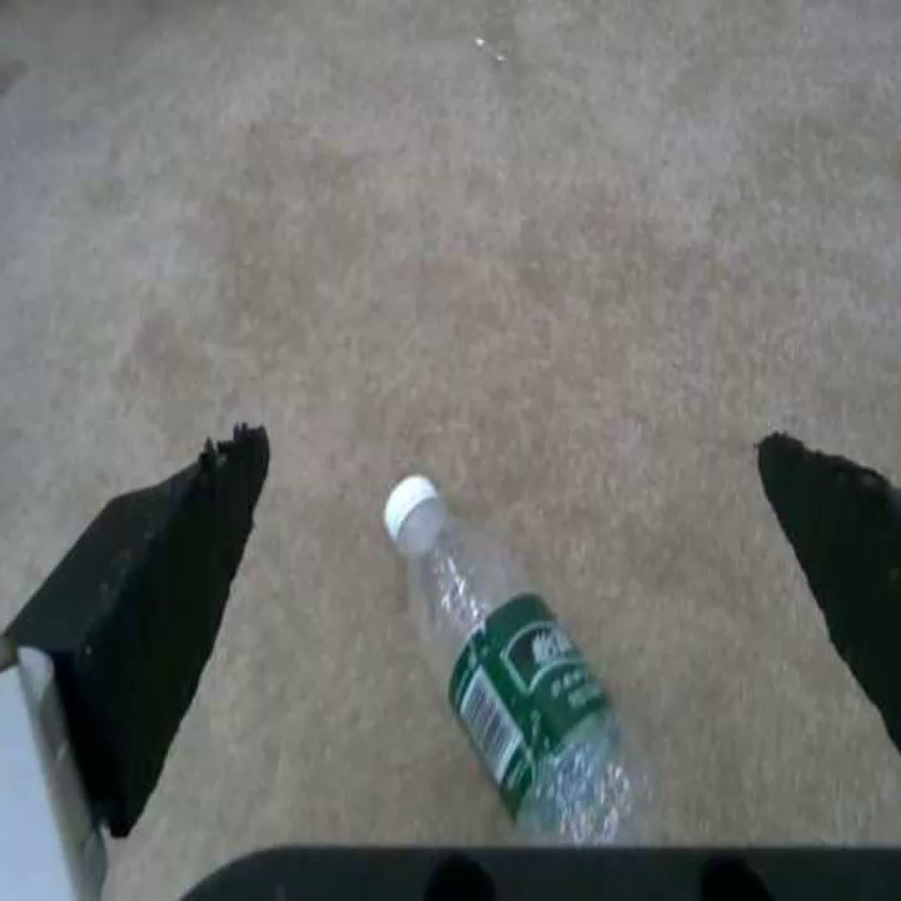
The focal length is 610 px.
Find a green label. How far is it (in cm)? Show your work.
Pixel: (524, 686)
Endpoints: (470, 734), (584, 662)
Apparent size = sqrt((584 - 470)**2 + (734 - 662)**2) = 135 px
Actual size ~ 5.3 cm
Distance from the camera = focal length * actual size / apparent size = 610 * 5.3 / 135 = 23.9 cm
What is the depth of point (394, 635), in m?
0.330
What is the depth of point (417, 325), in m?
0.429
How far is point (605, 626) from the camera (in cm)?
31.7
